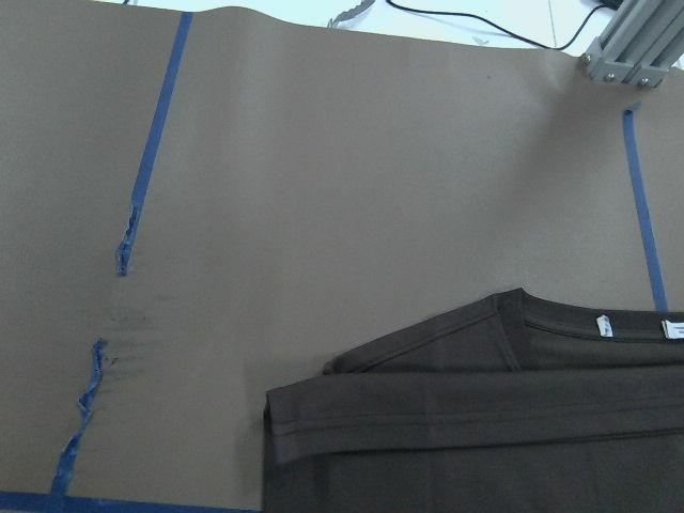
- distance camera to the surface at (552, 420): 0.33 metres
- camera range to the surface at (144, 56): 0.43 metres
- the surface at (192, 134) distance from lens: 0.40 metres
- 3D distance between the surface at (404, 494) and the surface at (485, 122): 0.30 metres
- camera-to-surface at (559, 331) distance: 0.36 metres
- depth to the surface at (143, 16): 0.45 metres
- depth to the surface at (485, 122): 0.43 metres
